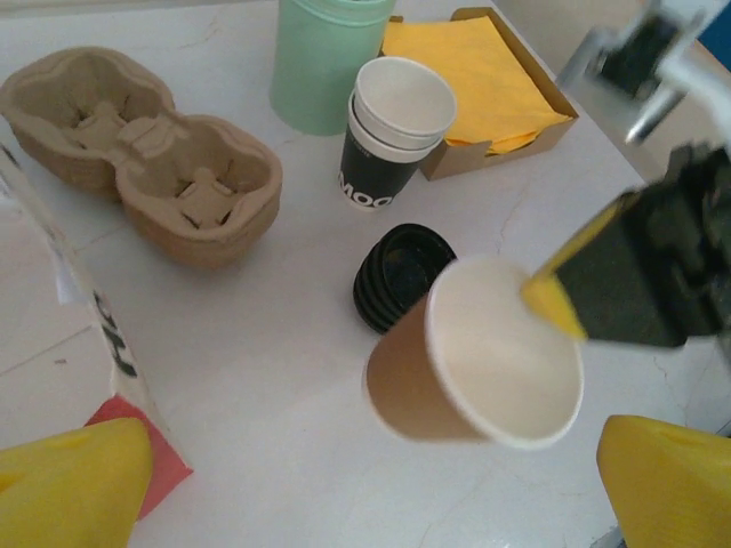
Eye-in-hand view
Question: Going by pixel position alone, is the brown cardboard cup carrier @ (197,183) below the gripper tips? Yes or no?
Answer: no

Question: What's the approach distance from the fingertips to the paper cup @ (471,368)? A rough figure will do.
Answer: 94 mm

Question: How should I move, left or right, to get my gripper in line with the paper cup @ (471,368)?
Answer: right

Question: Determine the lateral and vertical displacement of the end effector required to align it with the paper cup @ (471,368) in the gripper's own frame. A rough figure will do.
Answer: 45 mm to the right, 53 mm down

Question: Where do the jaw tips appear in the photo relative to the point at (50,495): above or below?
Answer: above

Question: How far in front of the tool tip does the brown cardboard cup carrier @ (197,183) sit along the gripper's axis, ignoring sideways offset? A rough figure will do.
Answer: 302 mm

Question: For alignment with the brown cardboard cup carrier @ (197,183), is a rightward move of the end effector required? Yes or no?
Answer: no

